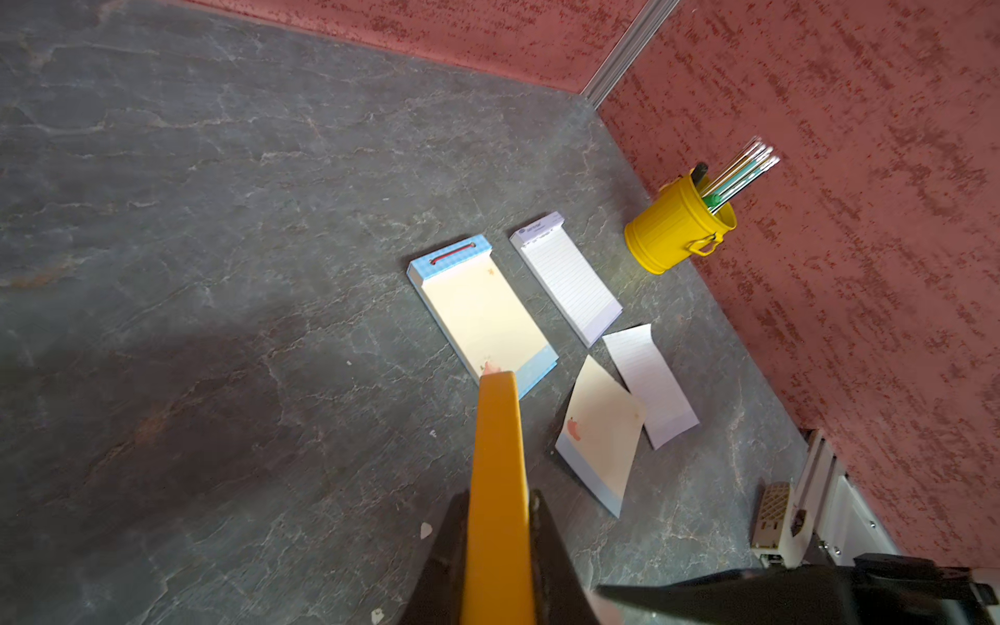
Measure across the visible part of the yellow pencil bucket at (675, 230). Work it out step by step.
Real size ≈ 10.3 cm
Opposite edges: (652, 204), (707, 255)
Size in the image = √((707 − 652)² + (255 − 204)²) = 75 px
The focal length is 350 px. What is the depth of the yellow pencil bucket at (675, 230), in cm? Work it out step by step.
Distance from the camera = focal length × real size / size in the image = 350 × 10.3 / 75 = 48.1 cm
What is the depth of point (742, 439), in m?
0.478
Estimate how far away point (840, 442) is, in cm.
58.2
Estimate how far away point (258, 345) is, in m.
0.234
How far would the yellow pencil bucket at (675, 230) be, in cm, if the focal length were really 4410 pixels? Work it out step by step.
Distance from the camera = focal length × real size / size in the image = 4410 × 10.3 / 75 = 605.6 cm
